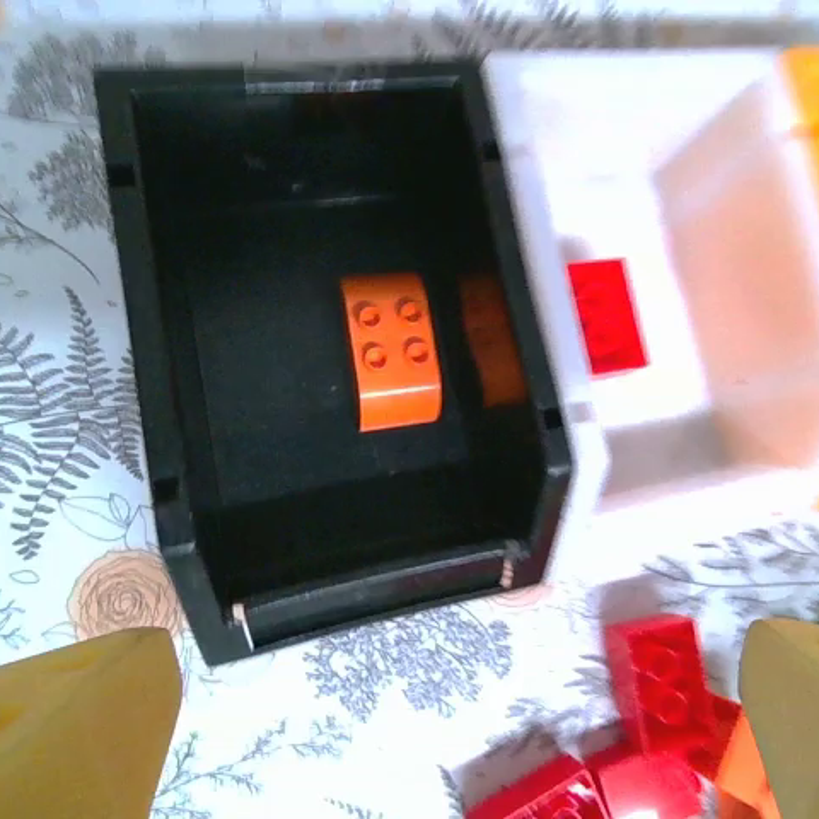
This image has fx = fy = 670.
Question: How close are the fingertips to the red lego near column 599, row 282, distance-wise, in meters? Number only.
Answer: 0.211

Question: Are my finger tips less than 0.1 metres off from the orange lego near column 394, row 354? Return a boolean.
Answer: false

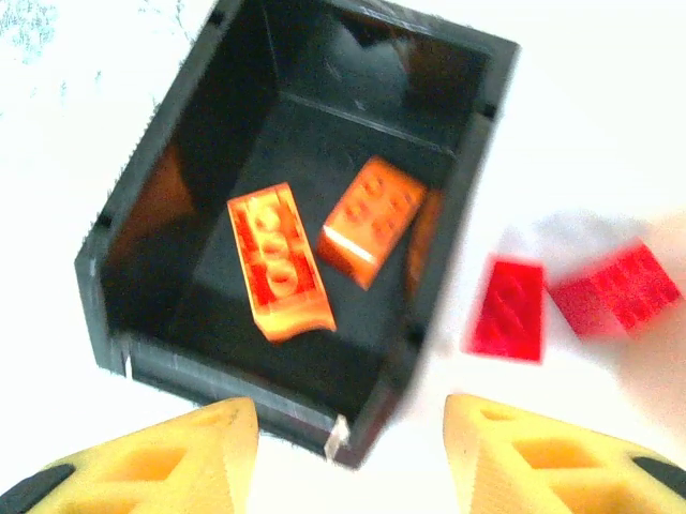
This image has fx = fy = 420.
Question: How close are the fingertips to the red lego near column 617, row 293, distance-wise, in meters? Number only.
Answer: 0.145

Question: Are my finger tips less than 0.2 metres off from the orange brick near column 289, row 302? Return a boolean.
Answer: true

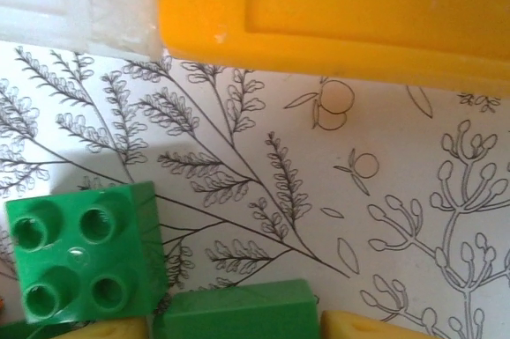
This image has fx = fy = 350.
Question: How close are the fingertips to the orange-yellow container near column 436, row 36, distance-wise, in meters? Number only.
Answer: 0.080

